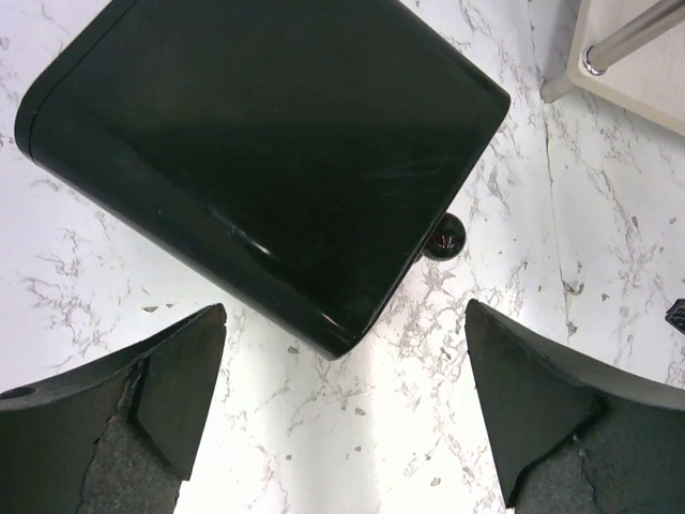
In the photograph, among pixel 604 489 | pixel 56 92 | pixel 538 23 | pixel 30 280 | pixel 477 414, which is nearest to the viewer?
pixel 604 489

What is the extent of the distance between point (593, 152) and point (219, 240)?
1.494 feet

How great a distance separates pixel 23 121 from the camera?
18.8cm

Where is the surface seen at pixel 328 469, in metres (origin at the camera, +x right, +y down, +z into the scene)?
(-0.019, 0.192, 0.379)

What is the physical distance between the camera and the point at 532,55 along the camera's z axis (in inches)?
18.51

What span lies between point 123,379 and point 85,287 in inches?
12.27

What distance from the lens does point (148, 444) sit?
94 mm

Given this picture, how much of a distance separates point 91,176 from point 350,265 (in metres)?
0.130

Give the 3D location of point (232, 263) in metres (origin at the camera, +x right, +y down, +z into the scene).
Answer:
(-0.057, 0.003, 0.207)

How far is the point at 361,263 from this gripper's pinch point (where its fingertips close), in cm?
6.8

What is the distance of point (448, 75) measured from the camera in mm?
240

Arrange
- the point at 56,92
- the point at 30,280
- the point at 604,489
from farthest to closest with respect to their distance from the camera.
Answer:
the point at 30,280
the point at 56,92
the point at 604,489

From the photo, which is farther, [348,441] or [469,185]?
[469,185]

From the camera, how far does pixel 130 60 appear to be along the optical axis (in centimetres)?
19.6

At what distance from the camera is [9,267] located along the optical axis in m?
0.332

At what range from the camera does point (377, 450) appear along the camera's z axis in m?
0.392

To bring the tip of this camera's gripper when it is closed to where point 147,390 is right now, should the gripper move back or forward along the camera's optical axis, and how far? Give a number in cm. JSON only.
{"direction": "back", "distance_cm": 5.7}

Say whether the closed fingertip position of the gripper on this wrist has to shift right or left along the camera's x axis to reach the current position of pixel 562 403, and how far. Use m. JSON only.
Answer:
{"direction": "right", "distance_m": 0.045}

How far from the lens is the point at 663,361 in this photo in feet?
1.569

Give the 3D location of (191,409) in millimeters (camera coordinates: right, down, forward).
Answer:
(-45, 43, 119)

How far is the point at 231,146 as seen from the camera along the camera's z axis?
0.207 m

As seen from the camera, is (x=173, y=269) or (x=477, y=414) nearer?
(x=173, y=269)

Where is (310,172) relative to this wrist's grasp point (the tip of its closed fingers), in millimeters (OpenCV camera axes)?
(-18, -63, 67)

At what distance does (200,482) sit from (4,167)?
306 mm

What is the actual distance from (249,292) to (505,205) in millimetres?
327

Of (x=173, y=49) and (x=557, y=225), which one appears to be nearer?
(x=173, y=49)

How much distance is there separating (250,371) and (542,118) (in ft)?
1.340
